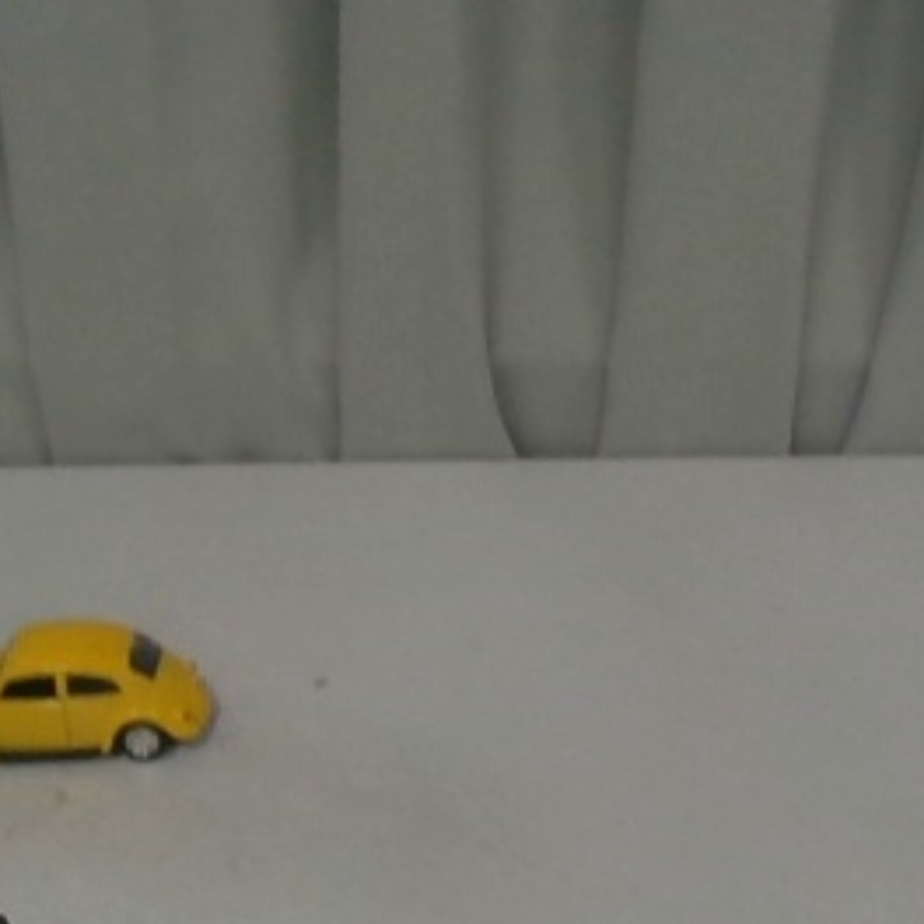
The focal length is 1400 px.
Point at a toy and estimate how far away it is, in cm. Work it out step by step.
Pixel: (78, 687)
Opposite edges: (54, 625), (61, 754)
Size in the image = sqrt((61 - 54)^2 + (754 - 625)^2) = 129 px
Actual size ≈ 4.8 cm
Distance from the camera = focal length * actual size / size in the image = 1400 * 4.8 / 129 = 52.1 cm
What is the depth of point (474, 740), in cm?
53.7
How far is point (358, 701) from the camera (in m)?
0.557
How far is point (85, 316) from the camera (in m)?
0.647
